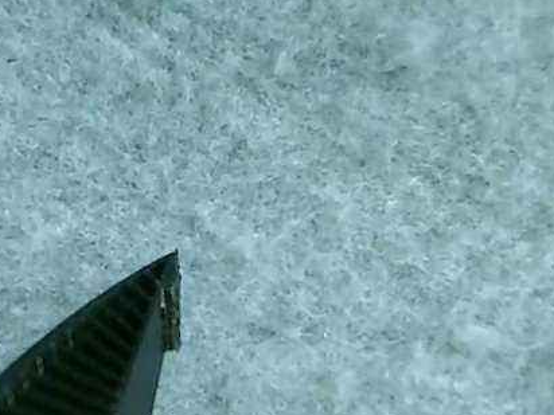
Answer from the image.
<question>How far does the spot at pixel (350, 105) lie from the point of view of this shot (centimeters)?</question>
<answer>13.6 cm</answer>
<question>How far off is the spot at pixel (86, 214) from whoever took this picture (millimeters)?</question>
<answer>129 mm</answer>
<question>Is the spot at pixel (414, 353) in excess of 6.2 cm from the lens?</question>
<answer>Yes</answer>
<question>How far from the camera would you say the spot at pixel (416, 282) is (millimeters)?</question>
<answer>149 mm</answer>
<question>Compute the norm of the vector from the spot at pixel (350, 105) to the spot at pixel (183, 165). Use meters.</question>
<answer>0.039 m</answer>
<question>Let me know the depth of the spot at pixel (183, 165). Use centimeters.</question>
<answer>13.1 cm</answer>
